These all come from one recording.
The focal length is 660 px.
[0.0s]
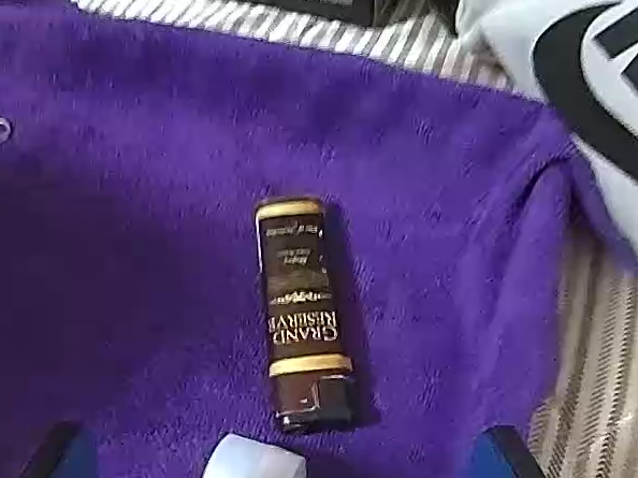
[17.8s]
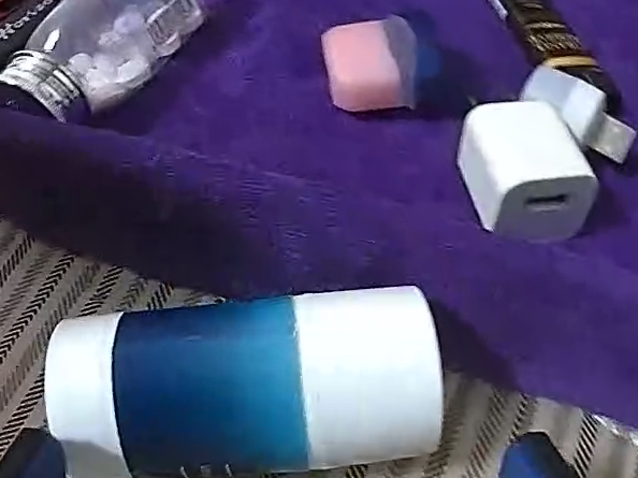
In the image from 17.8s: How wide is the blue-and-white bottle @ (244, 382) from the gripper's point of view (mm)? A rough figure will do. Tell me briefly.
Close to 34 millimeters.
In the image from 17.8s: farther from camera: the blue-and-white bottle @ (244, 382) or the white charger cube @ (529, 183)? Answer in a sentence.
That would be the white charger cube.
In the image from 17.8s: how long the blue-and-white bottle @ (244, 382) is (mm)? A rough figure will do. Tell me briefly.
Around 75 millimeters, longest side.
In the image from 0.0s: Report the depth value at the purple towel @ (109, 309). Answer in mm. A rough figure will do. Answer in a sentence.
It's 210 millimeters away.
